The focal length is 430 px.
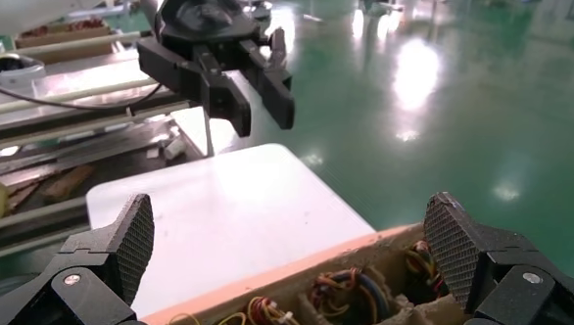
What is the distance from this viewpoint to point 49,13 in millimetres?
427

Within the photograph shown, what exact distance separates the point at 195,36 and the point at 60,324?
0.793 ft

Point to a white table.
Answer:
[233, 208]

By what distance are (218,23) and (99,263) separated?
24.0cm

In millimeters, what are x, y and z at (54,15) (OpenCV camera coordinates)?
(-240, -152, 431)

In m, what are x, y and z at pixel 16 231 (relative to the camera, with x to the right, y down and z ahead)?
(-0.929, 0.236, 1.391)

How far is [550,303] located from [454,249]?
3.1cm

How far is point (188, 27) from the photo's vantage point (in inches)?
11.95

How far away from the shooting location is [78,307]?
86 mm

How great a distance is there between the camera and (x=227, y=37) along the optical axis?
30.6cm

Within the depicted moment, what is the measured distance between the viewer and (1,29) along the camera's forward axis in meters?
0.426

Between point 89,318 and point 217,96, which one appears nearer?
point 89,318

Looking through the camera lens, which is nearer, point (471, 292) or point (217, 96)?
point (471, 292)

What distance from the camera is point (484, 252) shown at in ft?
0.367

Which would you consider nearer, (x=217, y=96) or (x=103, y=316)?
(x=103, y=316)

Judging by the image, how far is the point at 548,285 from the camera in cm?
9.6

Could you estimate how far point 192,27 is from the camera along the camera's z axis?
0.995ft
